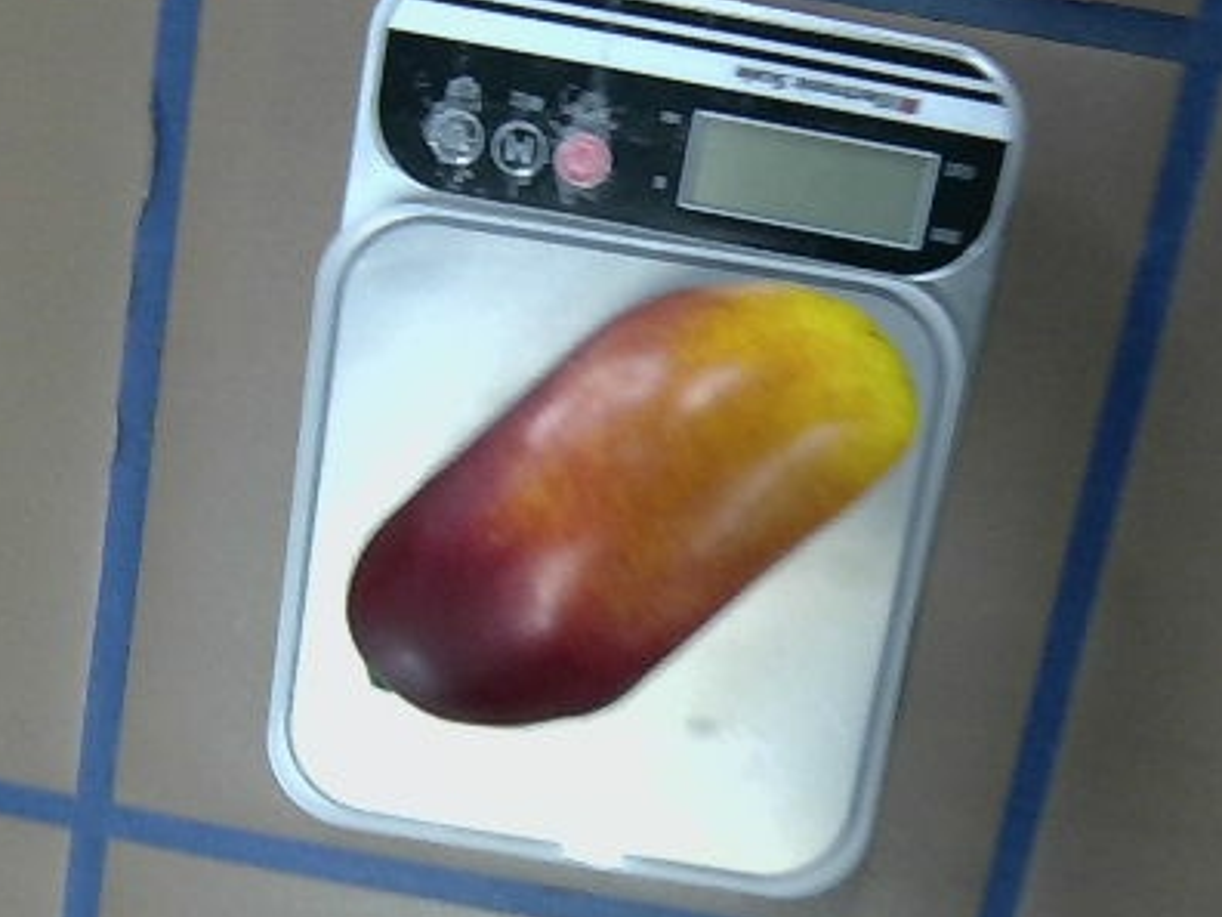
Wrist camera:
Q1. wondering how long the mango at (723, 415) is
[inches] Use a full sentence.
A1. From one end to the other, the mango at (723, 415) is roughly 4.9 in.

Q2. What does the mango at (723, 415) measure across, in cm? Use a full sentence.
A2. The real-world width of the mango at (723, 415) is close to 6.0 cm.

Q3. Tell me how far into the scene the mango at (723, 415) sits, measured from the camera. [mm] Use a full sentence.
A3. The mango at (723, 415) lies at roughly 287 mm from the camera.

